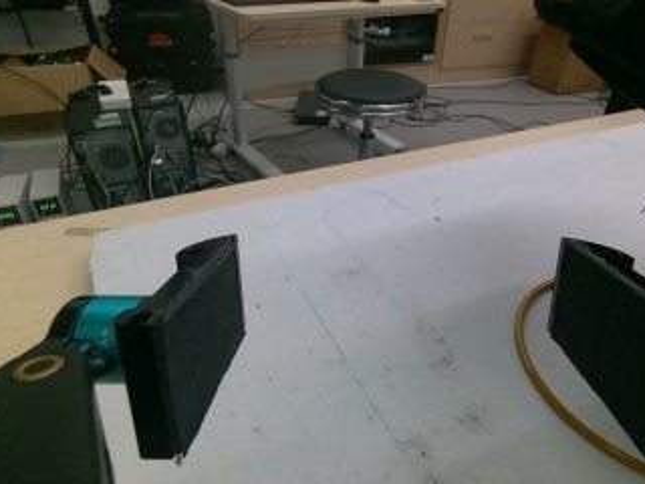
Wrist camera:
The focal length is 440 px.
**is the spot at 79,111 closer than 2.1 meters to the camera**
Yes.

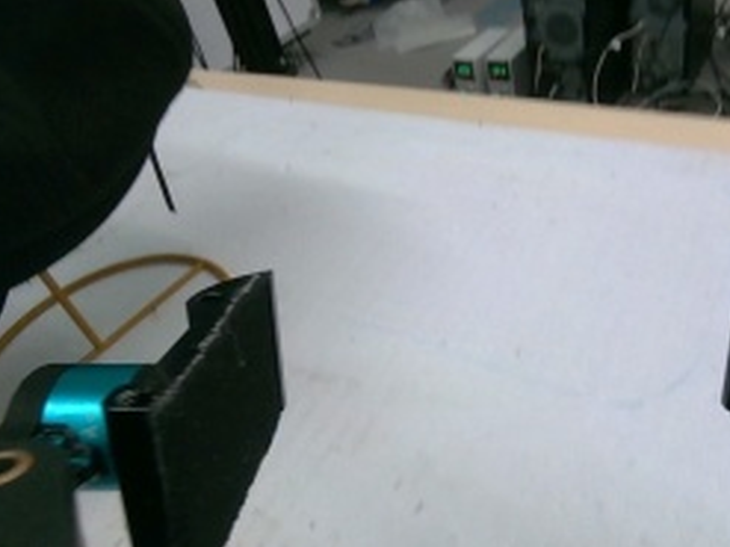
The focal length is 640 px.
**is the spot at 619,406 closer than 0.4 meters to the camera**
Yes.

